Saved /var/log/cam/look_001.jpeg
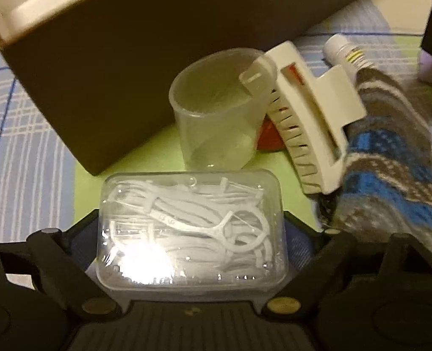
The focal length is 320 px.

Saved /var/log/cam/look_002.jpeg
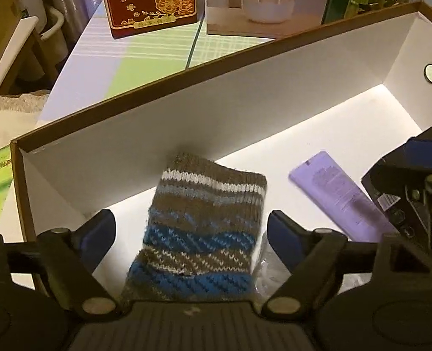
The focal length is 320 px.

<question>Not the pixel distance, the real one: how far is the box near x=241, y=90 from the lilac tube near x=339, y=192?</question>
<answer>12 centimetres</answer>
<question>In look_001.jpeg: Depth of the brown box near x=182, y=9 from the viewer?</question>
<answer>13 centimetres</answer>
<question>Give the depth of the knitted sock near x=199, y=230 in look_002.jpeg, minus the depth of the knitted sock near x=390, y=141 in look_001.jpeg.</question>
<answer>6 centimetres</answer>
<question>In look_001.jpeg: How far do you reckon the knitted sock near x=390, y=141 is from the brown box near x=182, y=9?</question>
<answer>13 centimetres</answer>
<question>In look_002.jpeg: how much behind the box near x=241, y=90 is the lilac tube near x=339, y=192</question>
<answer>5 centimetres</answer>
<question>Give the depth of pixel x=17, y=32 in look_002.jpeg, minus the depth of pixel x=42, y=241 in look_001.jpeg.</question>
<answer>78 centimetres</answer>
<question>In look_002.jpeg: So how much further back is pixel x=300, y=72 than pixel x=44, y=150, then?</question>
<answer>6 centimetres</answer>
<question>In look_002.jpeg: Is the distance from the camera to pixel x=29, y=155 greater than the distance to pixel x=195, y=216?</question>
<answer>no</answer>
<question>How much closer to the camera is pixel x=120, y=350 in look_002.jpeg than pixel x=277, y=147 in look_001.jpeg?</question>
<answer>15 centimetres</answer>
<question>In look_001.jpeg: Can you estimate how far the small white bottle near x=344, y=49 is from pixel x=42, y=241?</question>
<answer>23 centimetres</answer>
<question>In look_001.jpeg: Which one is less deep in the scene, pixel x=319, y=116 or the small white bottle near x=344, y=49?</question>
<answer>pixel x=319, y=116</answer>
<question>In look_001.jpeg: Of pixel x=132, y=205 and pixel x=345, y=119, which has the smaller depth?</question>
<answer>pixel x=132, y=205</answer>
